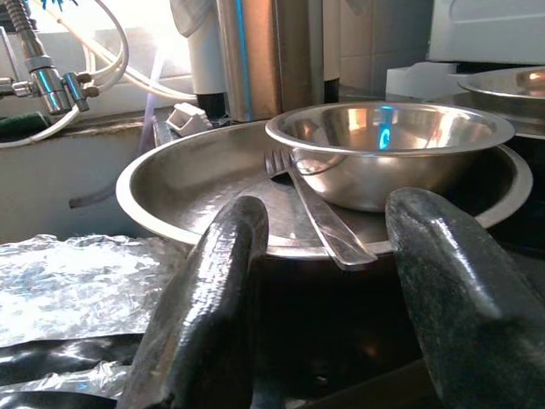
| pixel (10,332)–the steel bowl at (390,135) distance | 19.9 cm |
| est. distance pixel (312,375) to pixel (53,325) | 8.0 cm |
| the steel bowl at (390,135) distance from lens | 21.0 cm |
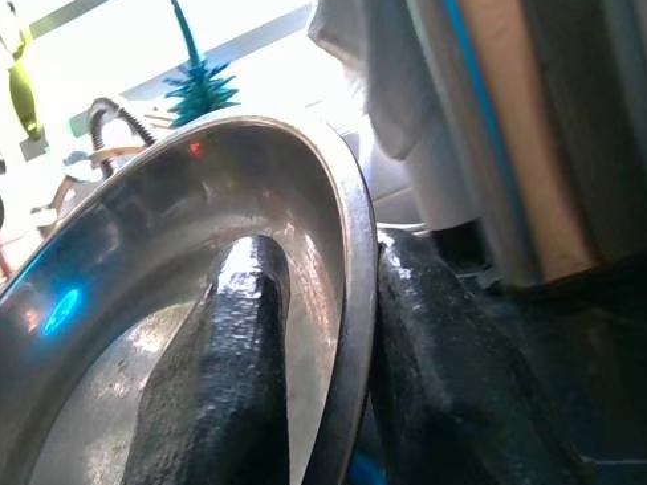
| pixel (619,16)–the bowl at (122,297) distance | 27.6 cm |
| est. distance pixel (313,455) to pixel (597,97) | 28.2 cm |
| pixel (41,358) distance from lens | 20.4 cm |
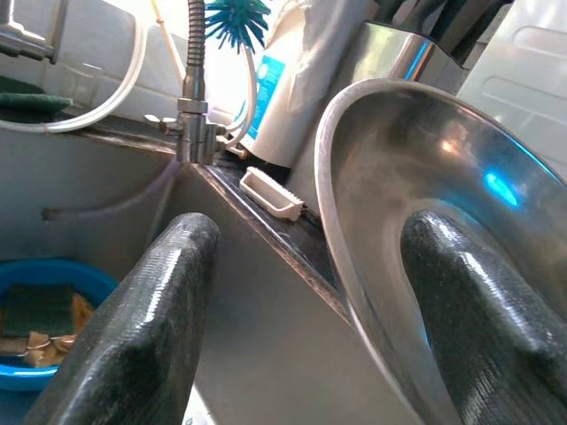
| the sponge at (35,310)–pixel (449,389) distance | 44.4 cm |
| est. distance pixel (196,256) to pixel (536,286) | 19.0 cm |
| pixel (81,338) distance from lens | 5.9 cm |
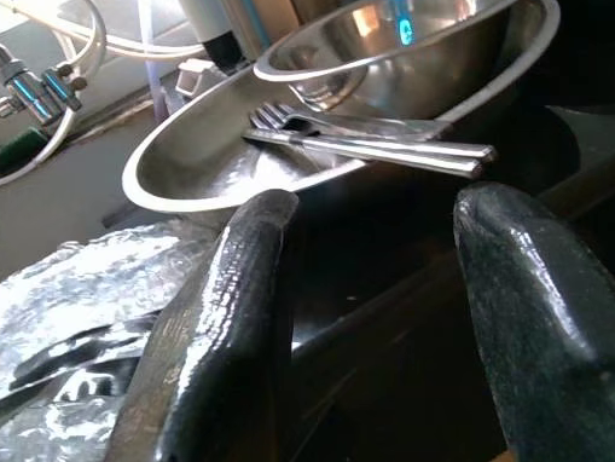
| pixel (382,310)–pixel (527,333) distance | 7.7 cm |
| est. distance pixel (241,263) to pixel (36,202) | 57.1 cm |
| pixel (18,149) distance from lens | 51.7 cm |
